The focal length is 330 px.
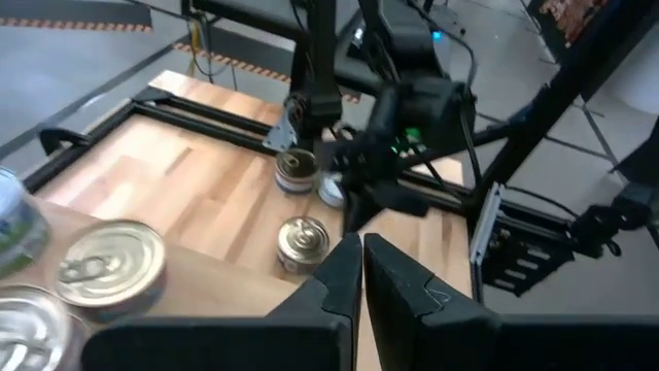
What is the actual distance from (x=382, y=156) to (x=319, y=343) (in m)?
0.365

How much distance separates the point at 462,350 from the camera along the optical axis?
0.042m

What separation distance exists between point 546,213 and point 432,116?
0.515 m

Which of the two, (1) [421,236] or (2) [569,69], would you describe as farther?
(1) [421,236]

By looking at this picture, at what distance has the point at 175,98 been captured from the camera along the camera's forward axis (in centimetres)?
72.9

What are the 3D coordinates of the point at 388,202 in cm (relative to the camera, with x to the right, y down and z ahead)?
(6.1, 1.5, 36.0)

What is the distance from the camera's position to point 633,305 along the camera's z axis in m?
1.662

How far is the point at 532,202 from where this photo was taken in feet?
2.421

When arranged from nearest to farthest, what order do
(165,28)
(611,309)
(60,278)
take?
(60,278), (611,309), (165,28)

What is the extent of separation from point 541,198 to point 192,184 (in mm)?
743

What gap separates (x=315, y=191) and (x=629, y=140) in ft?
11.729

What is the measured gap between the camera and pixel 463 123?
0.352 metres

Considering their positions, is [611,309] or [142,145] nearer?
[142,145]

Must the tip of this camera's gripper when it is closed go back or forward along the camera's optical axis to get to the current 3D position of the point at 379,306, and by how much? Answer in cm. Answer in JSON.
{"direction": "back", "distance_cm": 2.7}

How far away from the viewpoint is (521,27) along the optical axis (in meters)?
4.715

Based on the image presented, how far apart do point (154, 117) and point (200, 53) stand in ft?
1.662

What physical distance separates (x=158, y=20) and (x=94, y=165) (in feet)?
9.124

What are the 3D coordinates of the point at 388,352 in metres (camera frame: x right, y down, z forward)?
(0.013, 0.038, 0.076)

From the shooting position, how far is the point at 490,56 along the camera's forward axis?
12.092 ft

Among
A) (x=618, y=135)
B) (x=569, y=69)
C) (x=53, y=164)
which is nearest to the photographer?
(x=569, y=69)

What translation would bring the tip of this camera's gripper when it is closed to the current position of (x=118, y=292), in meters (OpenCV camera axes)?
(-0.184, 0.065, 0.159)

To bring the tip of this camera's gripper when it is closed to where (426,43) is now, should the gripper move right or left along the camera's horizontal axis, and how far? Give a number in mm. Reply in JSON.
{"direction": "right", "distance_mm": 99}

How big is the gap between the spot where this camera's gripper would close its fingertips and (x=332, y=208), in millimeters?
518

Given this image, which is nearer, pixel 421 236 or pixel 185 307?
pixel 185 307

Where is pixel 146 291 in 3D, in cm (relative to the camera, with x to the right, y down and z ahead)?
(-15.9, 8.8, 28.3)

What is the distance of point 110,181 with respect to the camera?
0.567m

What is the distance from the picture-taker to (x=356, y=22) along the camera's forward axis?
0.877m
